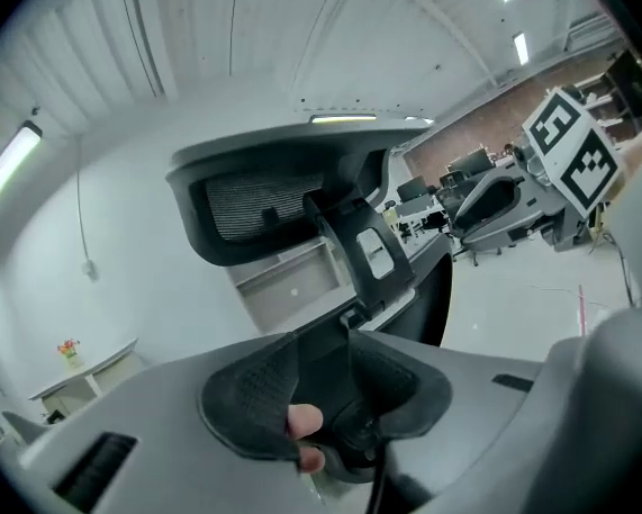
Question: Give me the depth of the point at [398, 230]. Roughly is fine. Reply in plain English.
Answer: It's 12 ft away.

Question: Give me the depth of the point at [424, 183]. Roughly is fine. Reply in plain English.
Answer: It's 8 ft away.

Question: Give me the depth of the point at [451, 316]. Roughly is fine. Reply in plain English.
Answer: It's 4 ft away.

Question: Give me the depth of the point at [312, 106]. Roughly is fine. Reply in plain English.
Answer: It's 6 ft away.

